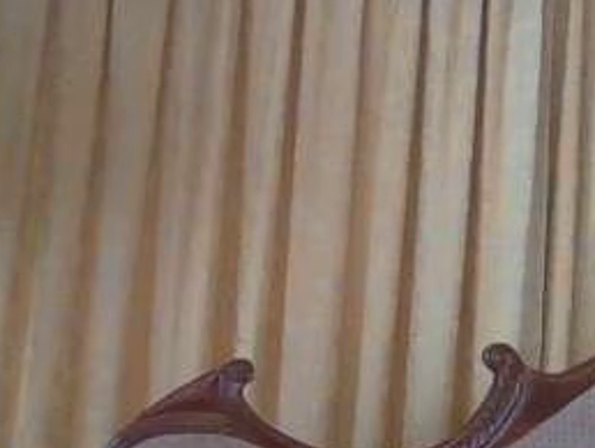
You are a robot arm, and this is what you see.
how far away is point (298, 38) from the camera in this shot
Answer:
That's 254 cm.
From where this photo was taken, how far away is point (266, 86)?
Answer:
Depth: 252 cm.
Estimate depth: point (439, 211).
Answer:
Estimated at 248 cm.
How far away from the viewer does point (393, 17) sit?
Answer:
255 cm.
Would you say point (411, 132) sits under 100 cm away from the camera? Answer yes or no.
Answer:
no
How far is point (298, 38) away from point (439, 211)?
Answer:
About 61 cm, straight-line.
